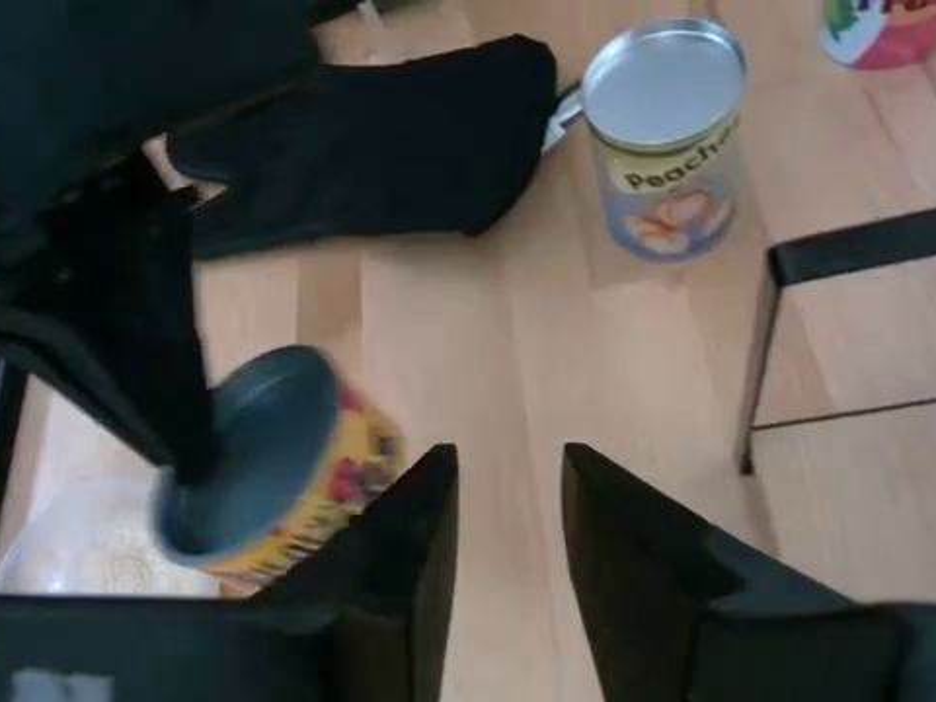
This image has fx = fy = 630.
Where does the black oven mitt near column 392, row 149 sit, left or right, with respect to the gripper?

Left

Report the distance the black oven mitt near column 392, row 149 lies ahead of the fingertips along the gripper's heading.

Around 33.3 centimeters

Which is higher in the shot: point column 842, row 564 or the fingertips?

The fingertips

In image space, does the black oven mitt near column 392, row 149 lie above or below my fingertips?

Above

